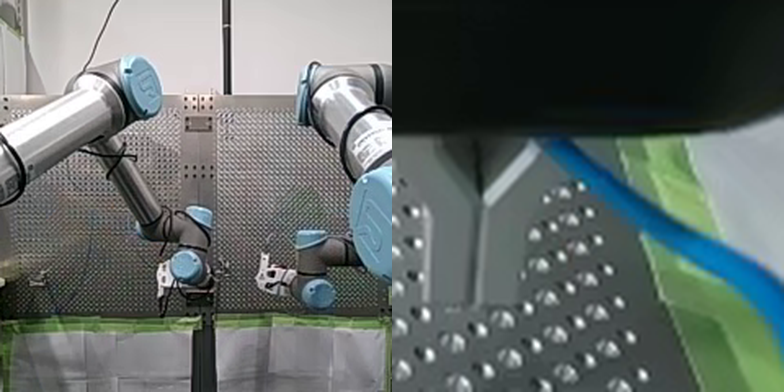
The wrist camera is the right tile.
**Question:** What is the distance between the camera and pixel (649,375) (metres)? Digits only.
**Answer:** 0.406

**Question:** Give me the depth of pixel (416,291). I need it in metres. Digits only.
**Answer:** 0.380

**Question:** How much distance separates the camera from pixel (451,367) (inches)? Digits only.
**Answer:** 14.0

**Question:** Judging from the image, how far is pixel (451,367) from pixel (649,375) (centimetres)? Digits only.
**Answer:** 8.1

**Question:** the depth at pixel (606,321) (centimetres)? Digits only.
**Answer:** 42.1

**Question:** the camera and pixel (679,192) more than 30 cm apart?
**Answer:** Yes.

